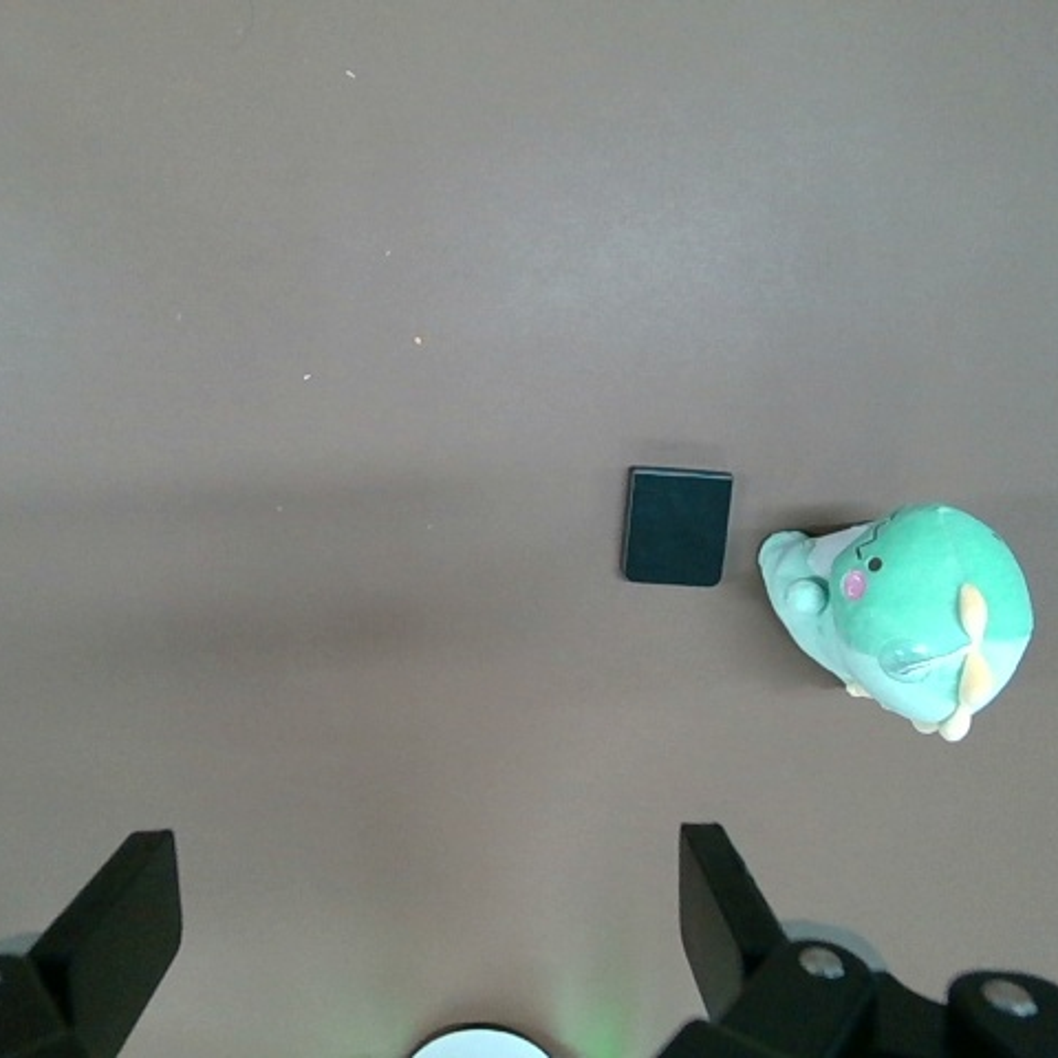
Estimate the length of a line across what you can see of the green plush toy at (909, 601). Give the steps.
True span ≈ 13.5 cm
Edges: (829, 536), (1007, 680)
Span in pixels = √((1007 − 829)² + (680 − 536)²) = 229 px
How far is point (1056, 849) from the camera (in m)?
0.662
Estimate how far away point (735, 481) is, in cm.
61.4
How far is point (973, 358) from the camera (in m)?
0.590
